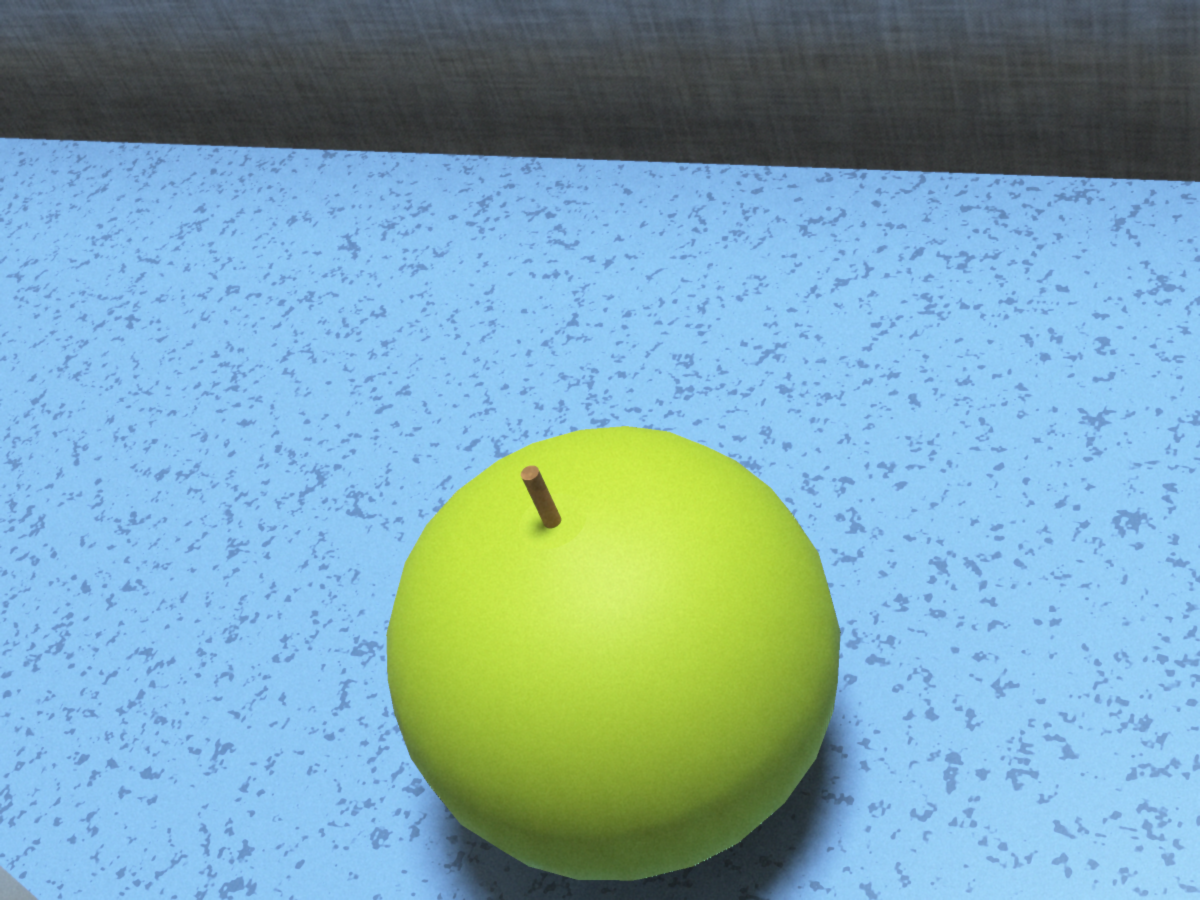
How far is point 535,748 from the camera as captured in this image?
0.706 feet

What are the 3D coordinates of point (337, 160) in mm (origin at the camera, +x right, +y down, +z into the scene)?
(-64, -70, 404)

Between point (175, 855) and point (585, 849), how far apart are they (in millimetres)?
91

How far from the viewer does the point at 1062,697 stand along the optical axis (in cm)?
25.4

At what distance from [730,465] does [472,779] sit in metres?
0.06

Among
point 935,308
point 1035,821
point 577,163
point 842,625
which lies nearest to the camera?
point 1035,821

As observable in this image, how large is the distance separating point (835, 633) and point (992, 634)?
4.1 cm

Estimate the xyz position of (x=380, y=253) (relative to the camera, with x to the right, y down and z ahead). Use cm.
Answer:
(-4.9, -4.4, 37.5)

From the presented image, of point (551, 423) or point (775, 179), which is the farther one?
point (775, 179)

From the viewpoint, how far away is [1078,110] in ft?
1.19

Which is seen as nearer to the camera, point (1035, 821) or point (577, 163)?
point (1035, 821)

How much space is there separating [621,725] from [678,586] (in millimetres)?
19

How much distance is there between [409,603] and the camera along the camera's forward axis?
0.759 feet

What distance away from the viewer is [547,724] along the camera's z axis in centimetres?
21.4

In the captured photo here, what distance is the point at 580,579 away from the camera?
0.711 ft

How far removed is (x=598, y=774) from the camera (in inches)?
8.45

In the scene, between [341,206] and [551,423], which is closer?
[551,423]

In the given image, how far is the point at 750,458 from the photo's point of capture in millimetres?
304

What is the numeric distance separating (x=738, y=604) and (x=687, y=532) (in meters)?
0.01

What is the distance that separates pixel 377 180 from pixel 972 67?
13.9 cm

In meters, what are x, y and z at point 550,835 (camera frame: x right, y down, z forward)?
(-0.007, 0.051, 0.222)

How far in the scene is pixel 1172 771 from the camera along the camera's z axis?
9.50 inches

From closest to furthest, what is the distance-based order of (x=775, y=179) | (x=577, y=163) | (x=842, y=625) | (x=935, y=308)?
1. (x=842, y=625)
2. (x=935, y=308)
3. (x=775, y=179)
4. (x=577, y=163)
